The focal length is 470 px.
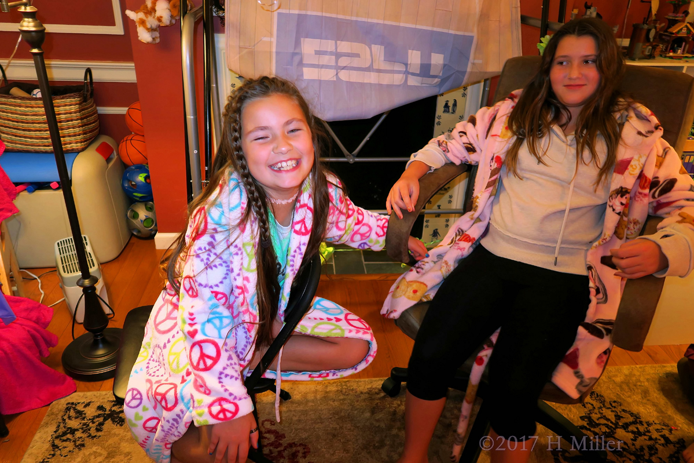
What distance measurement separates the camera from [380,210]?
85.5 inches

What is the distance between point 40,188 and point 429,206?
1764 millimetres

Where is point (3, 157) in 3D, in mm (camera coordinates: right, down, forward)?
(-1498, -320, 2057)

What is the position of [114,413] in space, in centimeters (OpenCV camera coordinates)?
(-71, 55, 143)

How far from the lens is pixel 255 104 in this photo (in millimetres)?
953

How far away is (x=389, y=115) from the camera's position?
215cm

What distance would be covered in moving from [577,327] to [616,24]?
190 centimetres

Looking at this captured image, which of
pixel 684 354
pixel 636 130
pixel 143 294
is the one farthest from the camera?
pixel 143 294

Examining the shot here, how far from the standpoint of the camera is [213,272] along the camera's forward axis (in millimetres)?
895

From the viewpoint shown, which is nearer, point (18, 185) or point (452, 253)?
point (452, 253)

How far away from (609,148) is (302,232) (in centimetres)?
80

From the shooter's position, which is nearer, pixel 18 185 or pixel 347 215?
pixel 347 215

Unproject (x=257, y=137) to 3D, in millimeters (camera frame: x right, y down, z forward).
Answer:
(-181, -191, 957)

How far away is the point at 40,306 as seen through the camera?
1.58m

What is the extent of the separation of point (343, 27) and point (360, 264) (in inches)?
43.9

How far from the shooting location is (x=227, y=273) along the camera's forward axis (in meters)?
0.92

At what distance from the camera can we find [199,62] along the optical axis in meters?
2.00

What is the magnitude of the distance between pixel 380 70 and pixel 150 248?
1.45 meters

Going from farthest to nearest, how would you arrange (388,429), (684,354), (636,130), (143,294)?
(143,294) → (684,354) → (388,429) → (636,130)

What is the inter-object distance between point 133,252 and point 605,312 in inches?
80.6

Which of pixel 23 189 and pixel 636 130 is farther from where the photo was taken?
pixel 23 189

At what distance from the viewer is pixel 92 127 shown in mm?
2231

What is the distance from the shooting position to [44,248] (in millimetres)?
2116
